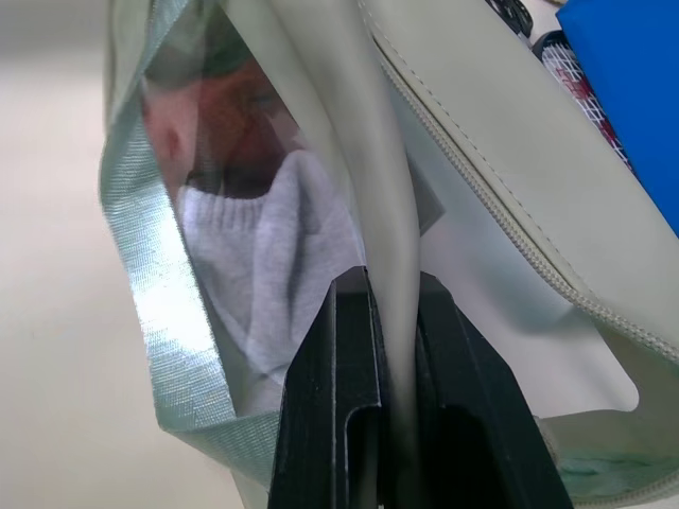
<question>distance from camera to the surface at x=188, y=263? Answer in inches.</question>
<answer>Close to 5.1 in.</answer>
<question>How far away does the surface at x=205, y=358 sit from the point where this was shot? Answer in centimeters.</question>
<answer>Somewhere near 11.5 cm.</answer>
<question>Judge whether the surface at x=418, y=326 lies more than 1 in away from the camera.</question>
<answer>Yep.</answer>
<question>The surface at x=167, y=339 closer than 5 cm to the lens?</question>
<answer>Nope.</answer>
